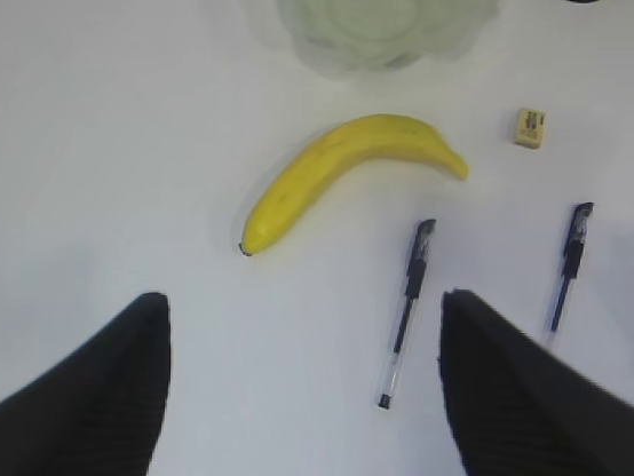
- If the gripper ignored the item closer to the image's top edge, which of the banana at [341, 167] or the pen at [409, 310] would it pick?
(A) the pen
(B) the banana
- A
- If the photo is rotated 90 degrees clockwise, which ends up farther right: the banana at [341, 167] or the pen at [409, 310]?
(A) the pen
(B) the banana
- B
